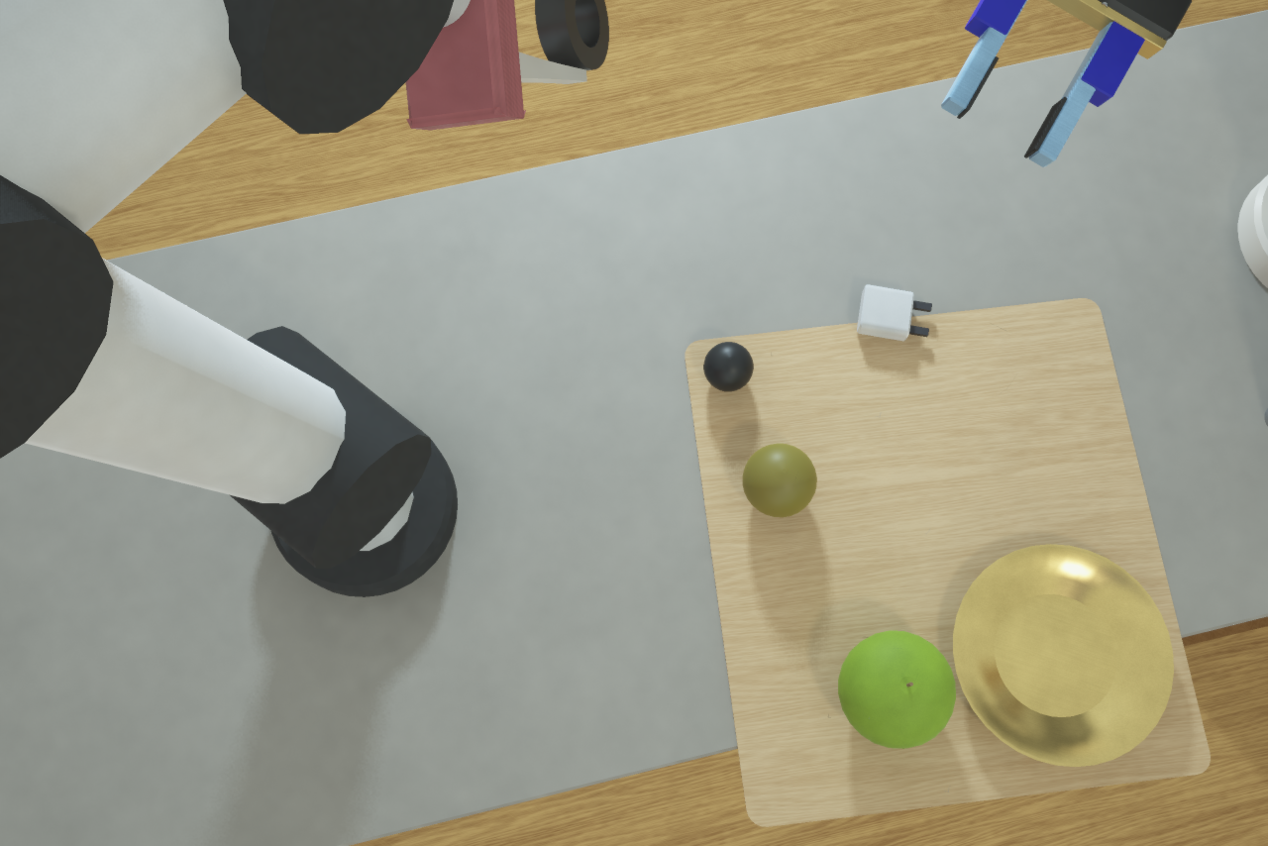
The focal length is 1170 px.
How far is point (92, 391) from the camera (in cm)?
45.0
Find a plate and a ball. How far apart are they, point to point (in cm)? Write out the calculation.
Plate: pixel (1063, 655), depth ≈ 88.3 cm
Ball: pixel (728, 367), depth ≈ 91.4 cm
Offset in the image plane ≈ 33.1 cm
Depth offset = 91.4 - 88.3 = 3.1 cm
Distance = sqrt(offset in the image plane^2 + depth offset^2) = sqrt(33.1^2 + 3.1^2) = 33.2 cm
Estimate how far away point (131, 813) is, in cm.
86.0
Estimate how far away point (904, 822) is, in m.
1.718
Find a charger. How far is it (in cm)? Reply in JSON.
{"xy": [890, 313], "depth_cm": 94.7}
